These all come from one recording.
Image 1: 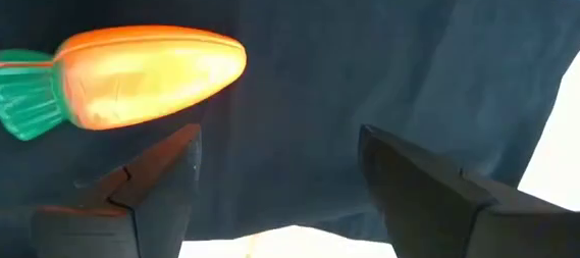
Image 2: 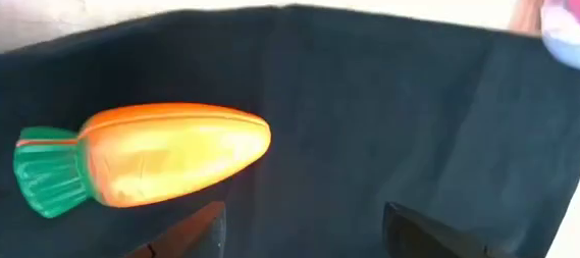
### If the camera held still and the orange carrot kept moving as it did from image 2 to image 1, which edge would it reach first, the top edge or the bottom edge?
the top edge

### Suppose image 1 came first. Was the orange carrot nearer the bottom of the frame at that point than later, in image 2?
no

